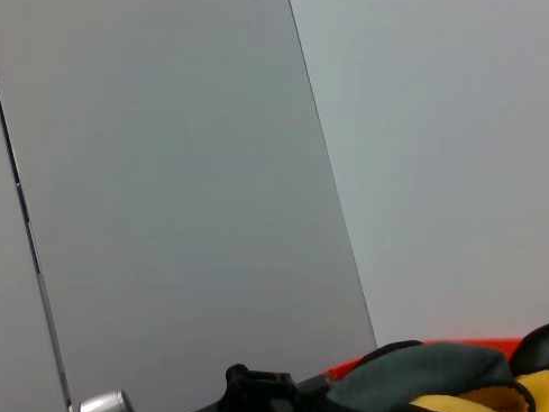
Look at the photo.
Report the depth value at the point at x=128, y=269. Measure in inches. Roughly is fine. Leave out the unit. 31
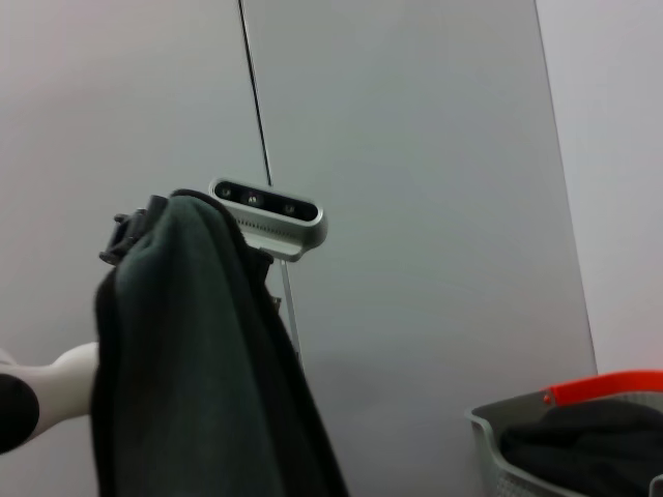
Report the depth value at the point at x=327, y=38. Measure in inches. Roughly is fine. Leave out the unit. 32
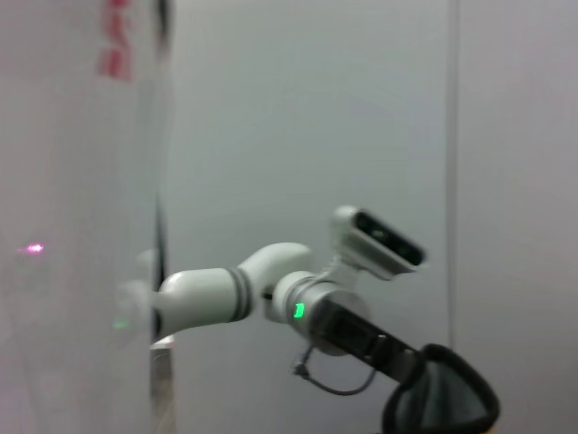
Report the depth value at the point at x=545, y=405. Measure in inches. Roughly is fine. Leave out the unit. 31
